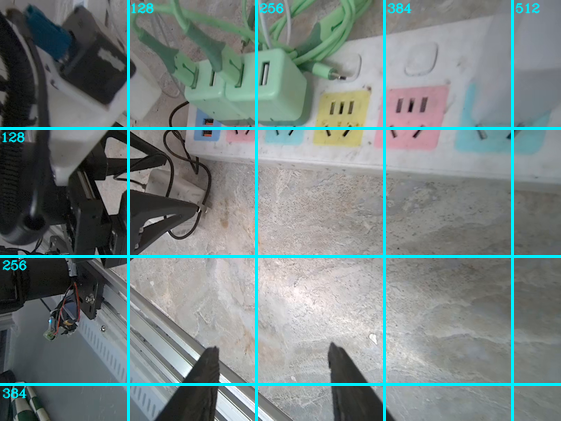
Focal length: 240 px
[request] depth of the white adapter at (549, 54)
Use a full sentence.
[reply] The camera depth at the white adapter at (549, 54) is 0.081 m.
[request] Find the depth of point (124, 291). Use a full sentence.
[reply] Relative to the camera, point (124, 291) sits at a depth of 0.336 m.
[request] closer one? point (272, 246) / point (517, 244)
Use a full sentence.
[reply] From the camera's viewpoint, the closer of point (272, 246) and point (517, 244) is point (517, 244).
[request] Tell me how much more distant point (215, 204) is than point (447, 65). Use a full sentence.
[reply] Along the optical axis, point (215, 204) lies beyond point (447, 65) by 0.120 m.
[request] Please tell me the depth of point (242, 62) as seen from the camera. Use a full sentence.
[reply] In this image, the depth of point (242, 62) is roughly 0.146 m.
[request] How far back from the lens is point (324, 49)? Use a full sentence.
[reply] The distance from the camera to point (324, 49) comes out to 0.166 m.
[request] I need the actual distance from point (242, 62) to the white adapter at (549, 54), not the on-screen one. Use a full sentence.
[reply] Going straight from point (242, 62) to the white adapter at (549, 54) covers 0.131 m.
